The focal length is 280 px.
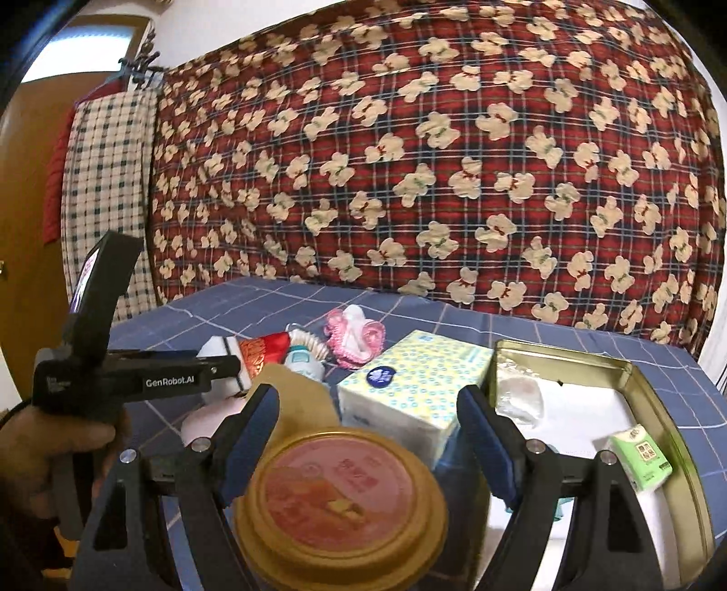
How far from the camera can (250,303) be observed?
1.682 ft

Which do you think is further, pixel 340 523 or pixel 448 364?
pixel 448 364

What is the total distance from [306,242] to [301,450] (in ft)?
1.680

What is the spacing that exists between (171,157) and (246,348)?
0.906 meters

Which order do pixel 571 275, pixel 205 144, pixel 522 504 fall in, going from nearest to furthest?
pixel 522 504 → pixel 571 275 → pixel 205 144

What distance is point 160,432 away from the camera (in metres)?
0.191

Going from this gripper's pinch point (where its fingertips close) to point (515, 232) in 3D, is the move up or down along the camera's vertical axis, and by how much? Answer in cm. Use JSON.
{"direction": "up", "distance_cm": 17.9}

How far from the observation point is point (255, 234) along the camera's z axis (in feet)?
2.114

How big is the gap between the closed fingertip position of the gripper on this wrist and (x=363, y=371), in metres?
0.098

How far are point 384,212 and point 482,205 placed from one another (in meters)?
0.182

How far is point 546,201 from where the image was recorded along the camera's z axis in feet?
1.271

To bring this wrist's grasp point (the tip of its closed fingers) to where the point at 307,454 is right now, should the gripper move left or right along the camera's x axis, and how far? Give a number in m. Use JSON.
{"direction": "left", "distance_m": 0.035}

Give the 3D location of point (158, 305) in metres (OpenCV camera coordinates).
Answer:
(-0.787, -0.030, 0.843)

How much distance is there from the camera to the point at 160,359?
0.424 ft

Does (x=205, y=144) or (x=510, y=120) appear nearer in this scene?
(x=510, y=120)

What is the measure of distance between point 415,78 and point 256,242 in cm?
53.6

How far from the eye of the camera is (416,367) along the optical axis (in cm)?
22.7

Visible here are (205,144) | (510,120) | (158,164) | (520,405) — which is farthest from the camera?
(158,164)

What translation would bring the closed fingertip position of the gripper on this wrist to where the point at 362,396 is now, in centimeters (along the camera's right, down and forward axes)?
(-0.4, 2.5, 7.2)

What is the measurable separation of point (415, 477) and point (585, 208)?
520 millimetres

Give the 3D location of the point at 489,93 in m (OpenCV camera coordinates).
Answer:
(0.213, -0.383, 0.340)

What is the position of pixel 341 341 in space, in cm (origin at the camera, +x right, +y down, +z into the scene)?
(-2.8, 3.1, 31.2)

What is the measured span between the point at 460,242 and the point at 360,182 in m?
0.220

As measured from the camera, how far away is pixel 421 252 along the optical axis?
20.03 inches

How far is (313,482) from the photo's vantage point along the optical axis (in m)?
0.123

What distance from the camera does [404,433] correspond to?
0.186 meters

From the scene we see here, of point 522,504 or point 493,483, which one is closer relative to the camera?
point 522,504
